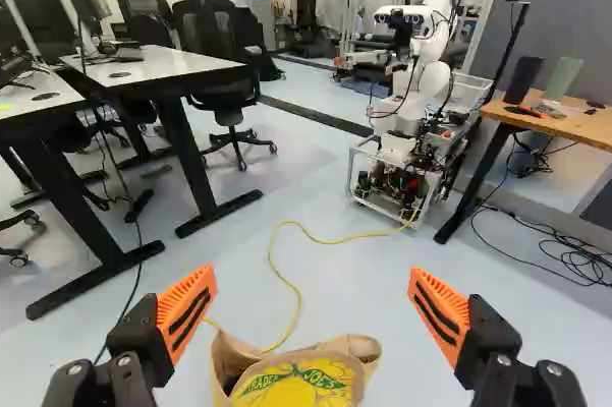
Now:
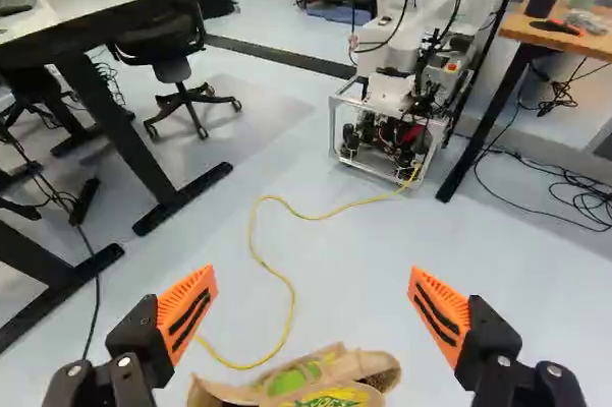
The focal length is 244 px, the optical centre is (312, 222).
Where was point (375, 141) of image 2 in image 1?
[384, 187]
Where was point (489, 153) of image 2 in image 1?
[486, 209]
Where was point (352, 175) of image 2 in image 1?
[363, 213]
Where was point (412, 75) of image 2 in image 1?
[415, 138]
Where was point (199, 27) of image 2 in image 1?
[255, 88]
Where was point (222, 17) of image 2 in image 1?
[271, 82]
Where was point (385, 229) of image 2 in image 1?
[386, 259]
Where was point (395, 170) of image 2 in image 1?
[399, 211]
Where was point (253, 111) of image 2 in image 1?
[286, 154]
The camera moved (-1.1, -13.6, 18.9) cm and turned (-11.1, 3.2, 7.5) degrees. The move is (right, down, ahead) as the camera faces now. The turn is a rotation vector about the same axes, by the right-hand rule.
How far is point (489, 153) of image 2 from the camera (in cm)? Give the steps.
In image 1: (486, 209)
Lens distortion: small
Corrected for the turn = (486, 209) rotated by (11.1, -3.2, -7.5) degrees = (466, 140)
Parallax in x = 466 − 489 = -23 px
Pixels from centre = 466 − 312 = 154 px
Depth = (focal length × move right − pixels from centre × move ahead) ÷ parallax = (244 × (-1.1) − 154 × 18.9) ÷ (-23) = (-268.4 − 2910.6) ÷ (-23) = -3179 ÷ (-23) = 138.2 cm
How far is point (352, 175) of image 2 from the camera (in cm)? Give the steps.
In image 1: (363, 213)
Lens distortion: small
Corrected for the turn = (363, 213) rotated by (11.1, -3.2, -7.5) degrees = (345, 159)
Parallax in y = 159 − 175 = -16 px
Pixels from centre = 159 − 222 = -63 px
Depth = (focal length × move down − pixels from centre × move ahead) ÷ parallax = (244 × (-13.6) − (-63) × 18.9) ÷ (-16) = (-3318.4 − (-1190.7)) ÷ (-16) = -2127.7 ÷ (-16) = 133.0 cm
